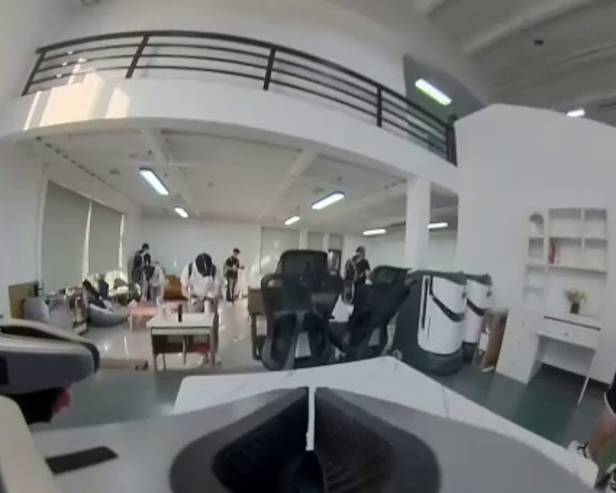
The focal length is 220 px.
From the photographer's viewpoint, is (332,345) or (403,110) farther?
(403,110)

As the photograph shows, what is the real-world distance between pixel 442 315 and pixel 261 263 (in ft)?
14.049

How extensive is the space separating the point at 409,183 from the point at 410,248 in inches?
36.98

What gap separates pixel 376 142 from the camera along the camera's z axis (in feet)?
8.269

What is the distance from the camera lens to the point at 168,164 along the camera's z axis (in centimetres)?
277.2

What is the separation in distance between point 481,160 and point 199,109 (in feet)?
12.035

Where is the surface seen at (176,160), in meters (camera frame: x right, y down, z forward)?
(-1.948, -1.329, 2.975)

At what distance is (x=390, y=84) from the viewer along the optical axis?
3058 millimetres

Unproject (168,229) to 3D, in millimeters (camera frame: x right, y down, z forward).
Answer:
(-3313, -473, 4816)

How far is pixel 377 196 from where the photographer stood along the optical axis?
13.512ft

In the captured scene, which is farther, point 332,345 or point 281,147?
point 281,147

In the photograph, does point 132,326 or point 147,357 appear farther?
point 132,326

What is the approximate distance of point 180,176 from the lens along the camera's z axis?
3.463 m

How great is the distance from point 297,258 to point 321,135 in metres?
1.626

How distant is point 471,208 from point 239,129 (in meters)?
3.235

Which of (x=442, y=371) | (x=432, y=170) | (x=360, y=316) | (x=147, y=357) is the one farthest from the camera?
(x=432, y=170)

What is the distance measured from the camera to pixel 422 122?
3201 millimetres

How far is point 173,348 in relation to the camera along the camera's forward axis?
6.214 ft

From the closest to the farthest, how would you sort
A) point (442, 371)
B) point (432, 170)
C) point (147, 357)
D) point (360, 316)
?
point (360, 316) < point (442, 371) < point (147, 357) < point (432, 170)

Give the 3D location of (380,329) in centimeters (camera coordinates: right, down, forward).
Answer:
(57.9, 65.4, 160.6)

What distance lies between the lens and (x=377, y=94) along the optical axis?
9.078 ft

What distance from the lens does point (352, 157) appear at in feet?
8.374

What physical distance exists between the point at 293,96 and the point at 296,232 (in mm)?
3574
